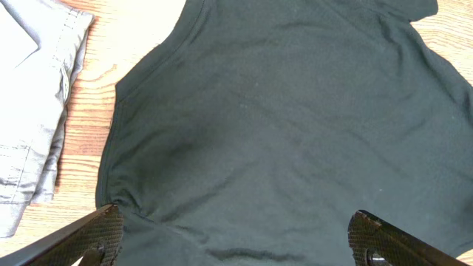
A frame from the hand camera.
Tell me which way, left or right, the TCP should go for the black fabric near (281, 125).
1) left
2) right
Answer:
2
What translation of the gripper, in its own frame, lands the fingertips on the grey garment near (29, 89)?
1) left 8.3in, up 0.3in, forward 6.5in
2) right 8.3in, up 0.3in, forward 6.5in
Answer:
1
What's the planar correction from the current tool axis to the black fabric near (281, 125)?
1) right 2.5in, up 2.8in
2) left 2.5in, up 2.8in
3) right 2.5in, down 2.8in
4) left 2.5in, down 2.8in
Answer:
3
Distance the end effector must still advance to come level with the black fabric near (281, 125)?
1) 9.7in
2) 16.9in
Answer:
1
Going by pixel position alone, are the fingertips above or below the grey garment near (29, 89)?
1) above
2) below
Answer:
2
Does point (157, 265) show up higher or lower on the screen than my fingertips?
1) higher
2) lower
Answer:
2
